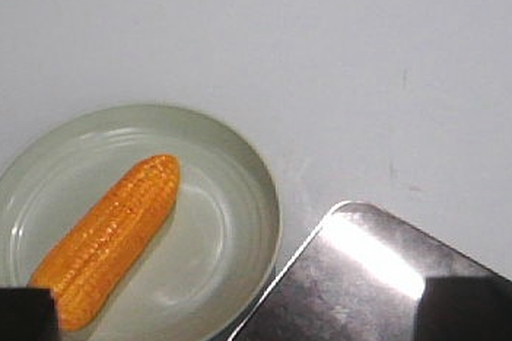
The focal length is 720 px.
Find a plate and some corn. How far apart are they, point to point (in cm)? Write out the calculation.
Plate: pixel (203, 271), depth ≈ 45.8 cm
Corn: pixel (83, 268), depth ≈ 41.8 cm
Difference across the image ≈ 6.9 cm
Depth difference = 45.8 - 41.8 = 4.0 cm
Total distance = sqrt(difference across the image^2 + depth difference^2) = sqrt(6.9^2 + 4.0^2) = 8.0 cm
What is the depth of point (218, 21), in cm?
62.4
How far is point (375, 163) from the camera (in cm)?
51.7
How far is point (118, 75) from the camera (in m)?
0.586
